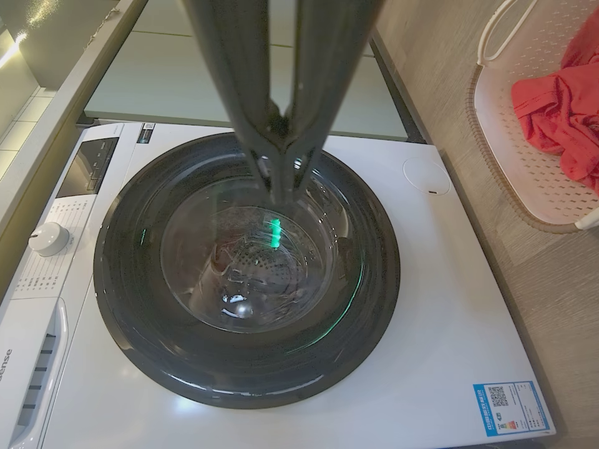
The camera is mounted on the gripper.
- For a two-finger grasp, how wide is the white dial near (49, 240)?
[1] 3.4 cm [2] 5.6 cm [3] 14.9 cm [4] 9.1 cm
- 2
